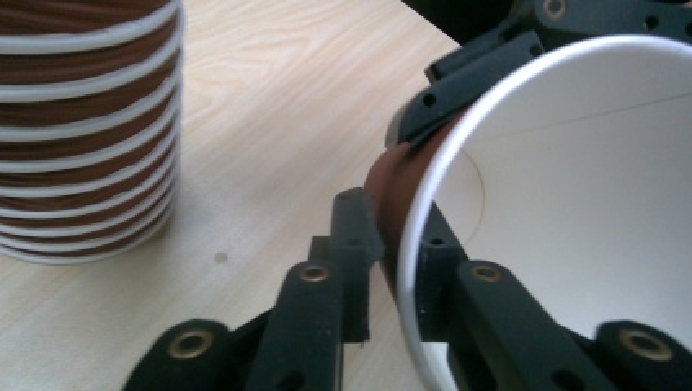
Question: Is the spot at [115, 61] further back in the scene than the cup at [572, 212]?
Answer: no

